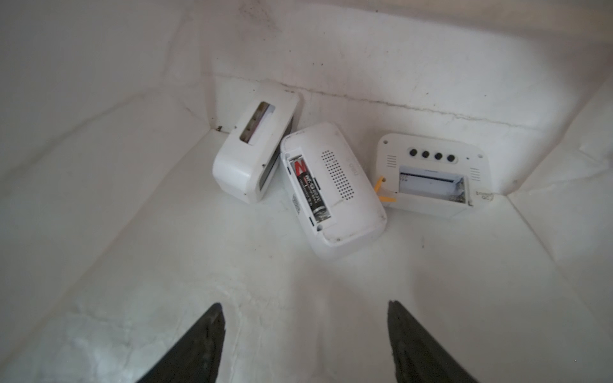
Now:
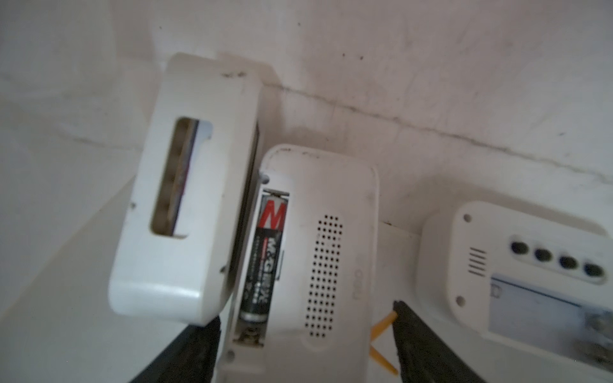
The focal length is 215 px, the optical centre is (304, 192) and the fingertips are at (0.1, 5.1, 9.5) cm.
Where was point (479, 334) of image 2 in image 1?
[393, 193]
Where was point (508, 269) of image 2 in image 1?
[408, 162]
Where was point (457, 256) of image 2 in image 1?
[381, 160]
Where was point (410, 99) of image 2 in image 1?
[350, 84]
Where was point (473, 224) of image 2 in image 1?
[389, 144]
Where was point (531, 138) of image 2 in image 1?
[414, 98]
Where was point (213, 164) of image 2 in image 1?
[271, 122]
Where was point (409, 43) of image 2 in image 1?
[343, 55]
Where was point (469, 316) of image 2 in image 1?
[388, 185]
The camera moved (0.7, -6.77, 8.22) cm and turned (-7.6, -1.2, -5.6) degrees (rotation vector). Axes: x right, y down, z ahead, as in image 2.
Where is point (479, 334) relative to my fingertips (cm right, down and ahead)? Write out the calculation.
Same point in image 1: (393, 193)
Lens distortion: small
With the camera's turn undone = (393, 193) rotated by (7.6, 1.2, 5.6) degrees = (400, 173)
Shift in y = 173 - 334 = -161 px
Pixels from centre = 173 - 192 = -19 px
Depth = (focal length * move down - pixels from centre * move ahead) / shift = (215 * (-6.77) - (-19) * 8.22) / (-161) = (-1455.55 - (-156.18)) / (-161) = -1299.37 / (-161) = 8.1 cm
Right of the camera ≈ 6.6 cm
Down from the camera ≈ 5.0 cm
From the fingertips = (right, down, depth) - fingertips = (6.6, 5.0, 8.1) - (0.1, 5.1, 9.5) = (6.5, -0.1, -1.4) cm
Between the fingers? no
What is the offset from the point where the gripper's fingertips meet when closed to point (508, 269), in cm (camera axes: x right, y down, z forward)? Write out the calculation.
Same point in image 1: (408, 162)
Lens distortion: small
With the camera's turn undone = (408, 162) rotated by (7.6, 1.2, 5.6) degrees = (420, 143)
Shift in y = 143 - 269 = -126 px
Pixels from centre = 143 - 192 = -49 px
Depth = (focal length * move down - pixels from centre * move ahead) / shift = (215 * (-6.77) - (-49) * 8.22) / (-126) = (-1455.55 - (-402.78)) / (-126) = -1052.77 / (-126) = 8.4 cm
Right of the camera ≈ 8.0 cm
Down from the camera ≈ 2.8 cm
From the fingertips = (right, down, depth) - fingertips = (8.0, 2.8, 8.4) - (0.1, 5.1, 9.5) = (7.9, -2.3, -1.1) cm
Between the fingers? no
